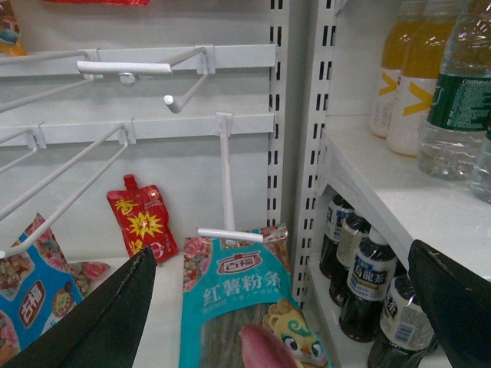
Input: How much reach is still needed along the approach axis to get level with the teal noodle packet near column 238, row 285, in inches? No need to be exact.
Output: About 10 inches
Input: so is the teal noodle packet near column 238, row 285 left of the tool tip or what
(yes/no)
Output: Yes
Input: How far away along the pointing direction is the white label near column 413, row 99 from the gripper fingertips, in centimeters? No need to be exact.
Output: About 31 centimeters
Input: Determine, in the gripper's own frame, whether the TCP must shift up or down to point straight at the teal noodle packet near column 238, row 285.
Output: Down
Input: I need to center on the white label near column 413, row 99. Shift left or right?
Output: Right
